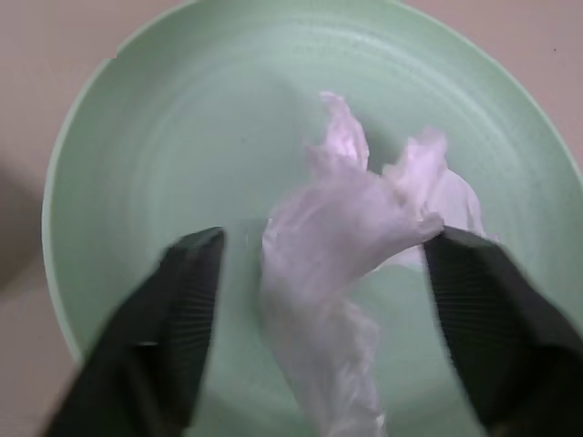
Depth estimate for the crumpled white tissue at column 351, row 236, please. I need it in meters. Leave out the unit. 0.096
How much distance separates the camera from the surface at column 86, row 293? I need it in meters. Leave out the unit. 0.097
Checking: how far is the surface at column 272, row 118 from my camera right now? I need it in meters. Leave out the unit. 0.153
Camera distance of the surface at column 501, row 168? I need it in meters. Leave out the unit. 0.170
Distance of the crumpled white tissue at column 351, row 236 relative to the surface at column 480, row 147? I need it in meters. Leave out the unit. 0.115
Estimate the true distance between the surface at column 86, row 293 and the surface at column 272, row 118. I need it in meters. Leave out the unit. 0.097
Distance between the surface at column 510, row 152 and the surface at column 509, row 146 please
I need it in meters. Leave out the unit. 0.003
